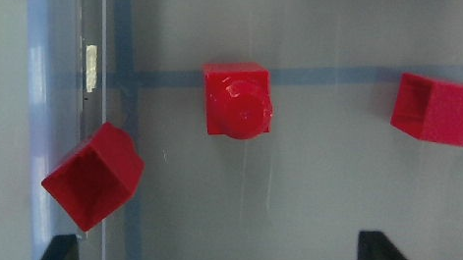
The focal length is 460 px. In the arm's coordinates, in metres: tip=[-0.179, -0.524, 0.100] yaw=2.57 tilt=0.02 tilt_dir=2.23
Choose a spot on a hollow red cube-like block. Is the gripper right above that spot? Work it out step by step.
Hollow red cube-like block: at (93, 174)
Spot straight below the gripper: (198, 154)
Offset right in the picture ≈ -0.052 m
Offset up in the picture ≈ 0.008 m, ignoring height (the point only appears below the landing spot because of the viewpoint)
Picture right, in the arm's axes = (cos(yaw), sin(yaw)) = (cos(2.57), sin(2.57)) = (-0.841, 0.541)
Picture up, in the arm's axes = (-sin(yaw), cos(yaw)) = (-0.541, -0.841)
Move = offset right · picture right + offset up · picture up = -0.052 · (-0.841, 0.541) + 0.008 · (-0.541, -0.841) = (0.039, -0.035) m
Target = tip + move = (-0.179, -0.524) + (0.039, -0.035) = (-0.140, -0.559) m
Distance to move = √(0.039² + (-0.035)²) = 0.052 m
Lined up (within 0.02 m)? 0.052 ≥ 0.02, so no
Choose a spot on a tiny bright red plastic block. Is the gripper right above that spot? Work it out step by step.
Tiny bright red plastic block: at (237, 99)
Spot straight below the gripper: (198, 154)
Offset right in the picture ≈ 0.016 m
Offset up in the picture ≈ 0.042 m
Picture right, in the arm's axes = (cos(yaw), sin(yaw)) = (cos(2.57), sin(2.57)) = (-0.841, 0.541)
Picture up, in the arm's axes = (-sin(yaw), cos(yaw)) = (-0.541, -0.841)
Move = offset right · picture right + offset up · picture up = 0.016 · (-0.841, 0.541) + 0.042 · (-0.541, -0.841) = (-0.036, -0.027) m
Target = tip + move = (-0.179, -0.524) + (-0.036, -0.027) = (-0.215, -0.551) m
Distance to move = √((-0.036)² + (-0.027)²) = 0.045 m
Lined up (within 0.02 m)? 0.045 ≥ 0.02, so no
